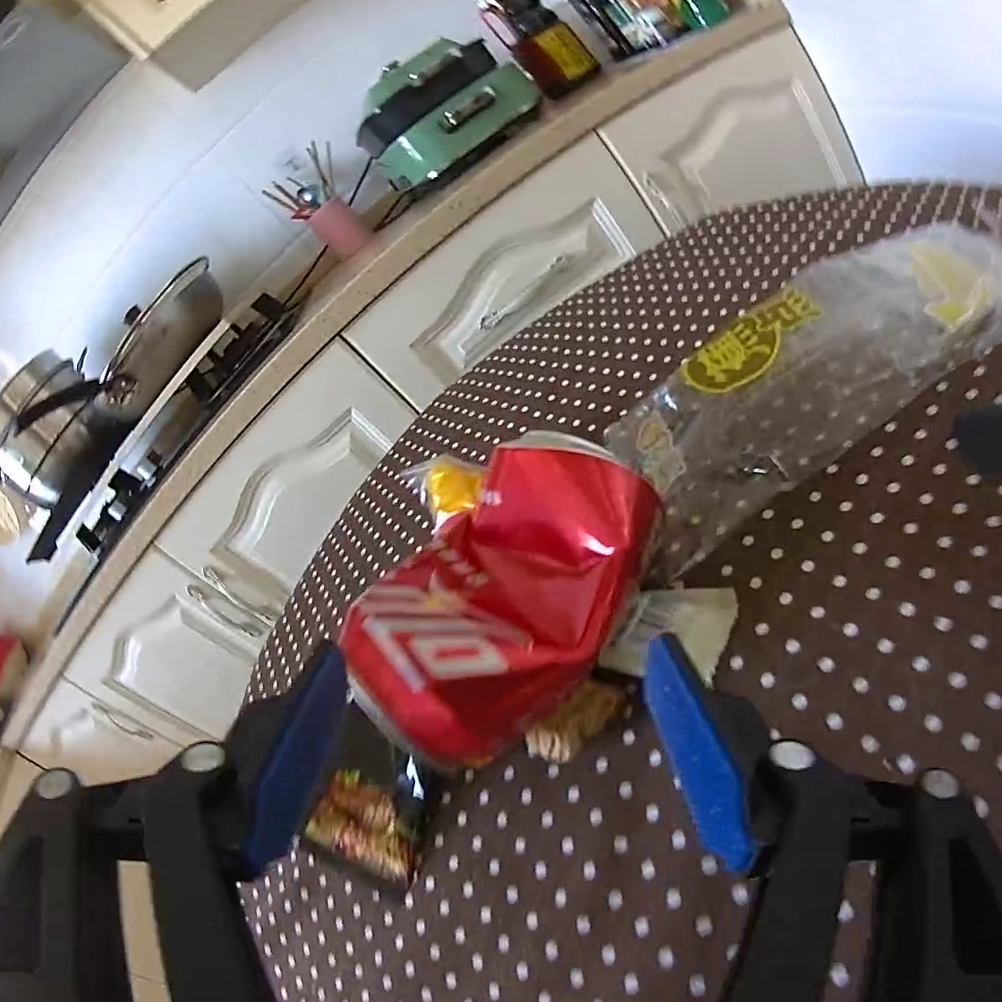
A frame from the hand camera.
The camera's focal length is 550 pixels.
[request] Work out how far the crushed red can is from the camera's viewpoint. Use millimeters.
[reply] 145 mm
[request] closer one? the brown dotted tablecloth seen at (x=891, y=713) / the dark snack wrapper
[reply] the brown dotted tablecloth
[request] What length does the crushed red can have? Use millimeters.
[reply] 97 mm
